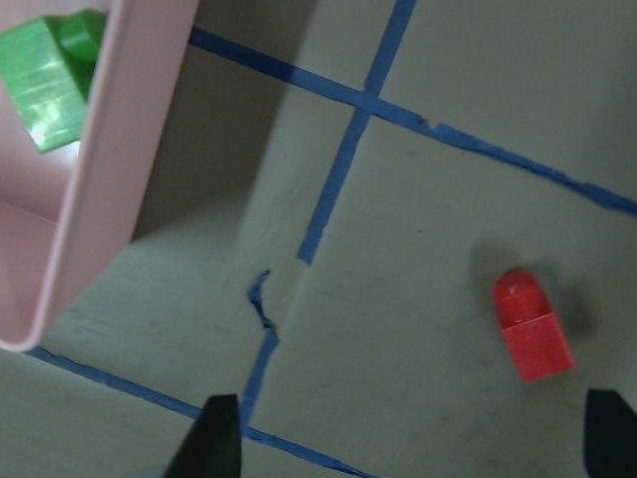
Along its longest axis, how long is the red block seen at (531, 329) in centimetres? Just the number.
5.9
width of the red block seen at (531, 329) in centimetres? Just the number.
3.0
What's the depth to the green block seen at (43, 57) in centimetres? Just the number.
28.3
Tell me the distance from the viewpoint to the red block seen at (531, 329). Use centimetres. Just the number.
30.7
